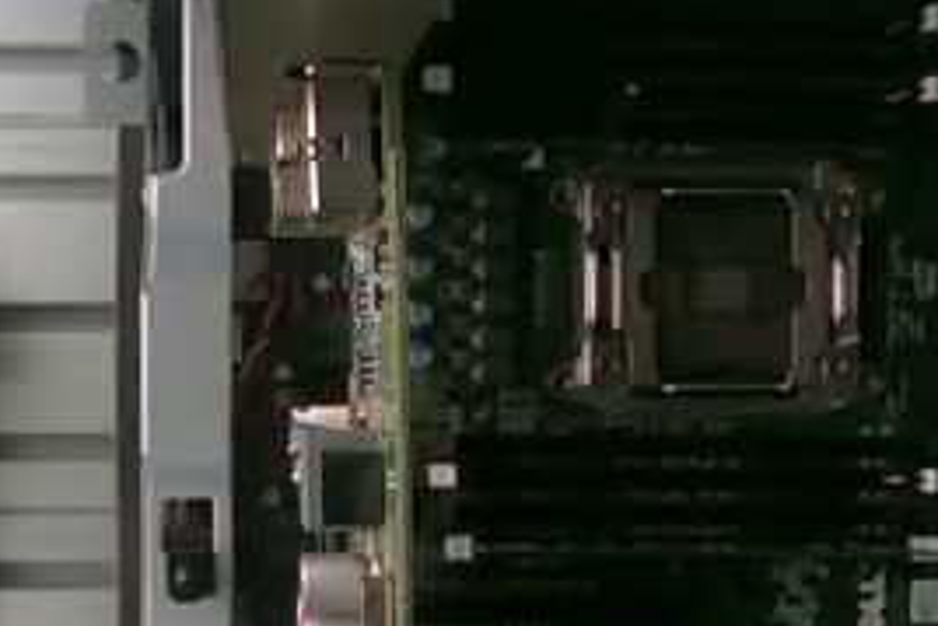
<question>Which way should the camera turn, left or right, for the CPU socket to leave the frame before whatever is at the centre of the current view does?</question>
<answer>left</answer>
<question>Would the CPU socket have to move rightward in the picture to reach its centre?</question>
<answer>no</answer>
